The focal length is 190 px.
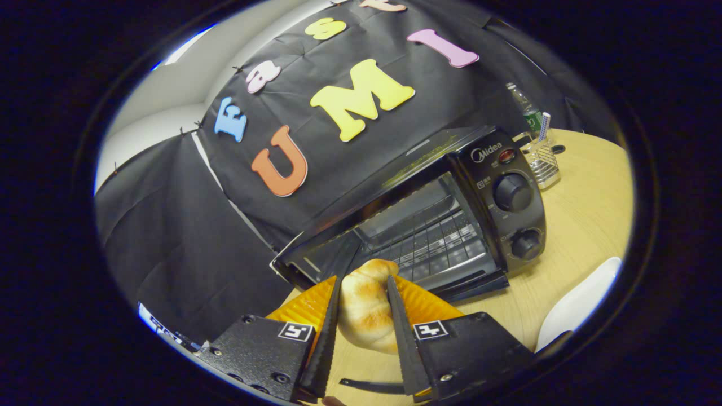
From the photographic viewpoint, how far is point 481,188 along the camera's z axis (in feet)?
0.450

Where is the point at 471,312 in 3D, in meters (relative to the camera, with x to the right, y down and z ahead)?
(0.143, 0.158, 0.166)

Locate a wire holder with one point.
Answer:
(544, 160)

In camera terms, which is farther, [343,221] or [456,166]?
[343,221]

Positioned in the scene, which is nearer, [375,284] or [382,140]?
[375,284]

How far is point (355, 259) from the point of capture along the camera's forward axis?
1.148 feet

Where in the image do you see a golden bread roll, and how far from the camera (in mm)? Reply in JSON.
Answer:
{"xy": [366, 310], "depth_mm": 98}

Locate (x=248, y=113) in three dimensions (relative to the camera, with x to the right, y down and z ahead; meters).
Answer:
(-0.640, -0.595, 0.717)

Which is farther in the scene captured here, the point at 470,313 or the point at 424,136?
the point at 424,136

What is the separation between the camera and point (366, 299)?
0.349 ft

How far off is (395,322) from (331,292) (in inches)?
2.12

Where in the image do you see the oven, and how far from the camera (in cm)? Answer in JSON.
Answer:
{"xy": [510, 192], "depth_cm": 11.8}

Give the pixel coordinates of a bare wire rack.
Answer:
(431, 230)

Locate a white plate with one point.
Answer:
(581, 304)

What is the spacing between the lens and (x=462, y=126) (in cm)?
50.0

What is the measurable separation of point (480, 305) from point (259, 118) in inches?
43.79

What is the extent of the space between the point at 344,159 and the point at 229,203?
77.9cm

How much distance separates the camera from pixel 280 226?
901 millimetres

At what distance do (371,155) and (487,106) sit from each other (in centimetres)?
50.6

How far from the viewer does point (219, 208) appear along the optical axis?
0.801 metres

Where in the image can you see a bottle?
(527, 110)

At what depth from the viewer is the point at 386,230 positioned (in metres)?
0.429

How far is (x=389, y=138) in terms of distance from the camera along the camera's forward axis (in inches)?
24.01
